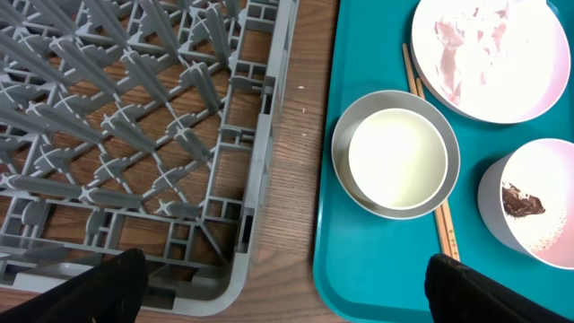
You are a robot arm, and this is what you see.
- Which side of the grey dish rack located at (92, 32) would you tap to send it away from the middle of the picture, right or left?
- right
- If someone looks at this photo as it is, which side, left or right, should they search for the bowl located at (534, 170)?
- right
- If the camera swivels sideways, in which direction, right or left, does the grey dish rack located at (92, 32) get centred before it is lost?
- left
